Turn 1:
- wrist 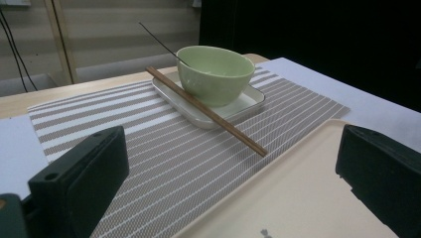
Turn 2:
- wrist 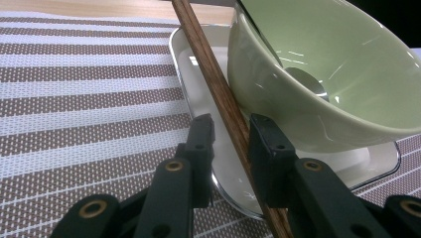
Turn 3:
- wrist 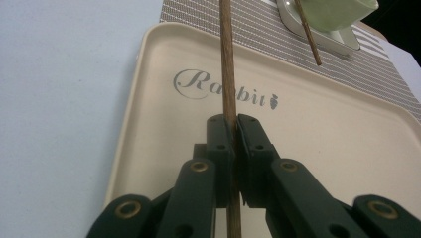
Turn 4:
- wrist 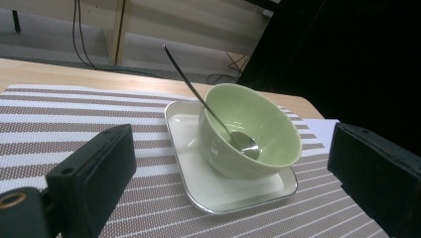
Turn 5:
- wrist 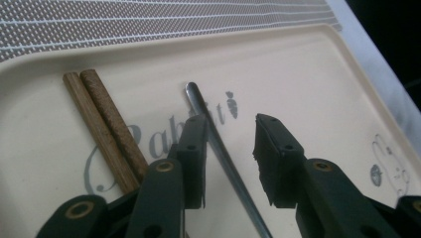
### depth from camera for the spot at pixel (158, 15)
145 millimetres

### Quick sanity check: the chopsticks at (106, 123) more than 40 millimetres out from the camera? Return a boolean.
True

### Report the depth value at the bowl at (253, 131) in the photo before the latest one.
288 millimetres

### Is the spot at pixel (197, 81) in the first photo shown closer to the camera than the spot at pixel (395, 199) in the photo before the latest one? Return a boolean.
False

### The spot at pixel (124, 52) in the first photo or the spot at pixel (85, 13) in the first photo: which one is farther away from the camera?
The spot at pixel (124, 52) in the first photo

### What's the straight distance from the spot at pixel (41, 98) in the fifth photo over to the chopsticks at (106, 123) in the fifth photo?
26 millimetres

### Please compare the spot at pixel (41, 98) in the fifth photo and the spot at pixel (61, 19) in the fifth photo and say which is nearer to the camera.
The spot at pixel (41, 98) in the fifth photo

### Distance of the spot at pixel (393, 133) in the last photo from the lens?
297 millimetres

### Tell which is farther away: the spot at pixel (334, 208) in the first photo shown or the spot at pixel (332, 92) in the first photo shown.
The spot at pixel (332, 92) in the first photo shown

